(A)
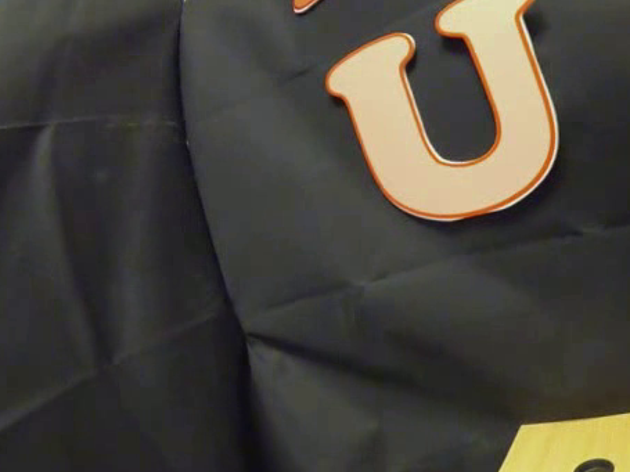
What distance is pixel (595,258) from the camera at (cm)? The distance from the camera to pixel (595,258) is 44.9 centimeters.
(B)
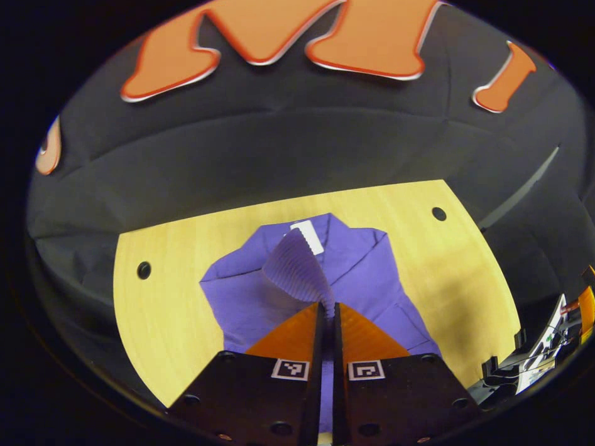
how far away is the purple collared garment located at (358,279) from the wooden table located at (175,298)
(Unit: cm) distance from the wooden table located at (175,298) to the purple collared garment located at (358,279) is roughly 42.8 centimeters
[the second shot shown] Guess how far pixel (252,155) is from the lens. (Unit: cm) The camera sees pixel (252,155) at a depth of 31.9 centimeters.
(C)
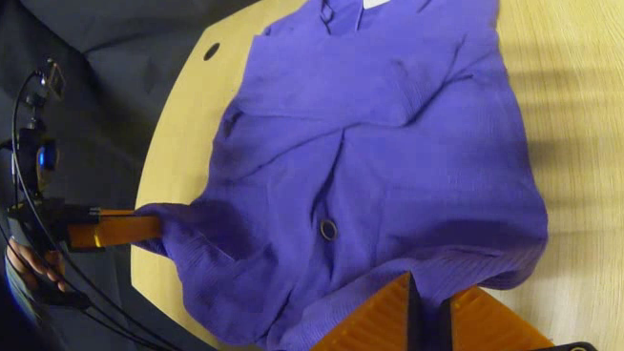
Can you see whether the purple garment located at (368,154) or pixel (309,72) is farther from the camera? In terms of distance to the camera, between the purple garment located at (368,154) and pixel (309,72) the larger belongs to pixel (309,72).
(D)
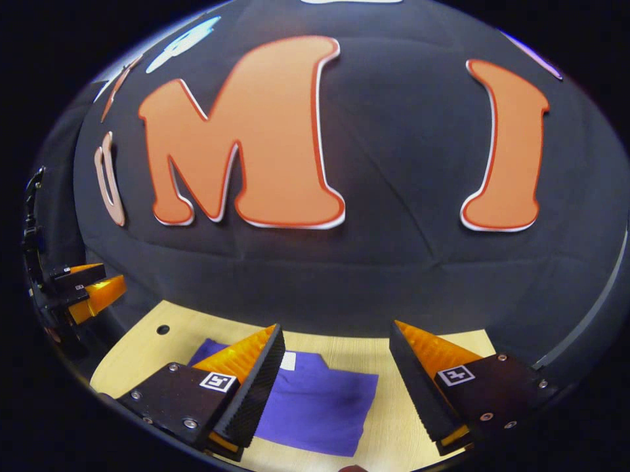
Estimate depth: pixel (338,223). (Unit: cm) The image puts pixel (338,223) at a depth of 26.5 centimeters.
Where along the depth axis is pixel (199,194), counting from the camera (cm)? Pixel (199,194) appears at a camera distance of 27.3 centimeters.
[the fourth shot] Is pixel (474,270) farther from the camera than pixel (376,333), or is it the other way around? Out of pixel (474,270) and pixel (376,333), the one further from the camera is pixel (376,333).
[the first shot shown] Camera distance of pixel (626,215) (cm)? The estimated depth of pixel (626,215) from the camera is 41.0 centimeters.
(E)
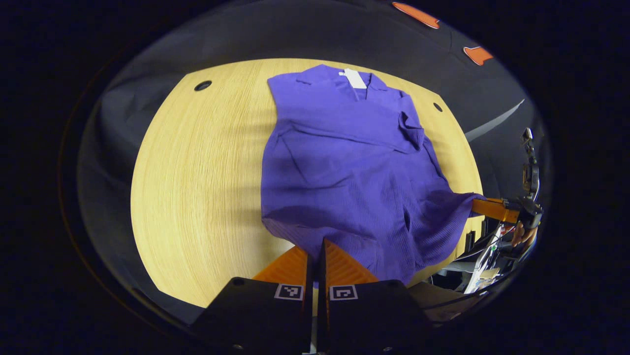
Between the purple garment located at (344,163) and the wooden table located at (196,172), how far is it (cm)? As the crow flies, the wooden table located at (196,172) to the purple garment located at (344,163) is 27.8 centimeters.
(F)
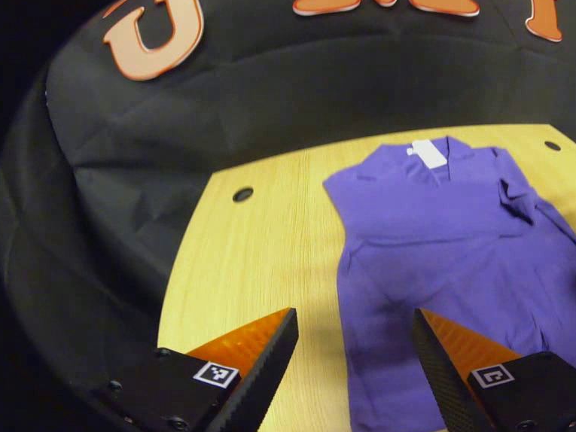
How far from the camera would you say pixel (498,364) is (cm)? The distance between the lens and pixel (498,364) is 4.7 centimeters.
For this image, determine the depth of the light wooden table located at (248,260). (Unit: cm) The range from the camera to the light wooden table located at (248,260) is 42.1 centimeters.
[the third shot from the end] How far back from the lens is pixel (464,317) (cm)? From the lens, pixel (464,317) is about 36.5 centimeters away.
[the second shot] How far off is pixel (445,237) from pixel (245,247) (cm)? The straight-line distance between pixel (245,247) and pixel (445,237) is 53.5 centimeters.
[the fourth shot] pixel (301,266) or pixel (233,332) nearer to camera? In the comparison between pixel (301,266) and pixel (233,332), the closer to the camera is pixel (301,266).
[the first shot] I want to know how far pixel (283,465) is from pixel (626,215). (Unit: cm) A string stretched from pixel (283,465) to pixel (626,215) would measure 72.8 centimeters.
